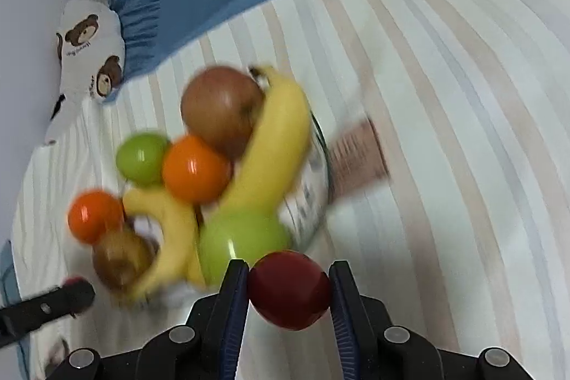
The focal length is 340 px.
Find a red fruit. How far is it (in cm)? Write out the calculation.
Pixel: (289, 289)
Opposite edges: (261, 259), (317, 320)
Apparent size = √((317 − 261)² + (320 − 259)²) = 83 px
Real size ≈ 3.1 cm
Depth = focal length × real size / apparent size = 340 × 3.1 / 83 = 12.7 cm
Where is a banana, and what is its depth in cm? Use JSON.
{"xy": [269, 146], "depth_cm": 21.6}
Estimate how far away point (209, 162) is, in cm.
25.7
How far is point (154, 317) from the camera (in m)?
0.278
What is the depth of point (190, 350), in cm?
7.1
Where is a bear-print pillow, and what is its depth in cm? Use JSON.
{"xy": [91, 47], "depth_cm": 101.8}
